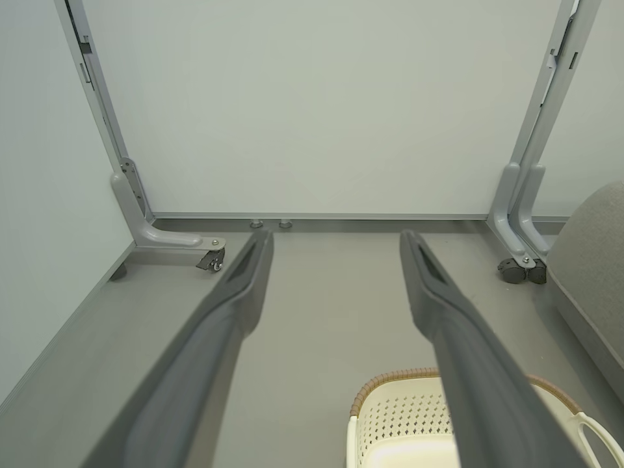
Could you estimate how far pixel (x=182, y=56) is from the camera? I need it in inches. -> 25.6
Does pixel (x=228, y=105) sit beyond the 60 inches mark from the camera? -> No.
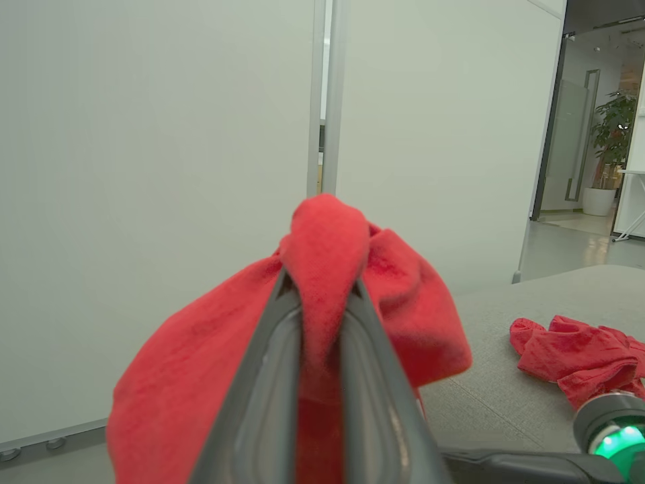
Could you estimate how far pixel (x=15, y=431) is from the camera? I need it in inches. -> 24.3
Does pixel (x=41, y=226) sit beyond the 11 inches mark from the camera? -> Yes.
